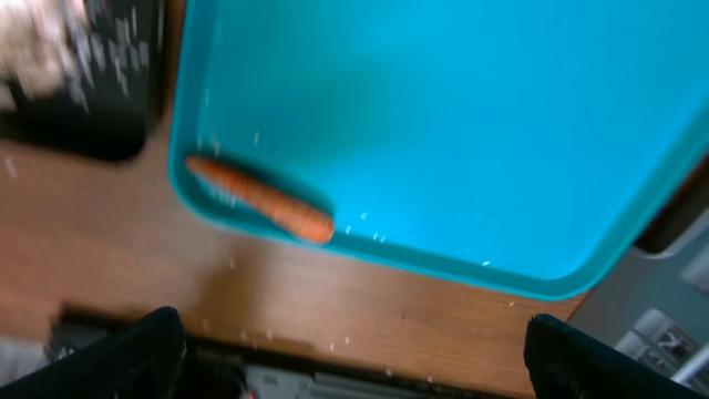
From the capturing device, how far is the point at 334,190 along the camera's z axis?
304mm

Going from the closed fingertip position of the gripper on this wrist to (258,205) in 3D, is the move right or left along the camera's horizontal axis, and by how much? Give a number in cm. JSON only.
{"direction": "left", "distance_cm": 7.4}

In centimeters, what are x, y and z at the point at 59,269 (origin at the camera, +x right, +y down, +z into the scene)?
(-26.4, 6.2, 31.7)

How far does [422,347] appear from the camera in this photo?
406 millimetres

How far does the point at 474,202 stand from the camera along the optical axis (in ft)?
1.055

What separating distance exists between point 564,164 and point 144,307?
1.345ft

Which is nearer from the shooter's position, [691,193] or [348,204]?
[348,204]

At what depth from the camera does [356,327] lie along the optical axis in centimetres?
38.2

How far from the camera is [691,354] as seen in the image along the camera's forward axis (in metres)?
0.298

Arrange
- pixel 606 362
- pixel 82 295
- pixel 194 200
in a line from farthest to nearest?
pixel 82 295 > pixel 194 200 > pixel 606 362

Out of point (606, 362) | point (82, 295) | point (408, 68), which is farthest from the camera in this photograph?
point (82, 295)

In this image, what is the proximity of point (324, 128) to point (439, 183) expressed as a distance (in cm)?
10.9

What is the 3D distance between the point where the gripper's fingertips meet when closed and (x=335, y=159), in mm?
207

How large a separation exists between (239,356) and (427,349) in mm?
204

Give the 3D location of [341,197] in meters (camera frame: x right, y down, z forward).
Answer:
(-0.012, -0.002, 0.308)

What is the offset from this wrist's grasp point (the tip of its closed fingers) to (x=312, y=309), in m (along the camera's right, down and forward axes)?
(-0.042, 0.077, 0.269)

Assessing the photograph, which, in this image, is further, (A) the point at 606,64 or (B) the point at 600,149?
(B) the point at 600,149

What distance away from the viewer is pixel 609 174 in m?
0.320

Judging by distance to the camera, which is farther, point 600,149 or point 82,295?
point 82,295

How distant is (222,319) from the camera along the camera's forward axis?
1.184 ft

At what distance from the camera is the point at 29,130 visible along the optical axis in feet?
0.842

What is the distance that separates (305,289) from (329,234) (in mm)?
85

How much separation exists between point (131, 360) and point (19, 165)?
293mm

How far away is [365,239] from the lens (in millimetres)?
328

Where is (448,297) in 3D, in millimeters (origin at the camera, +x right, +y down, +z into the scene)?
(96, 101, 374)

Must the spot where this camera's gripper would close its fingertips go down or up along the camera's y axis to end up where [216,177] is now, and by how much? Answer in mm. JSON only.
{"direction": "up", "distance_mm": 51}

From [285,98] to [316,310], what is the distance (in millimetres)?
213
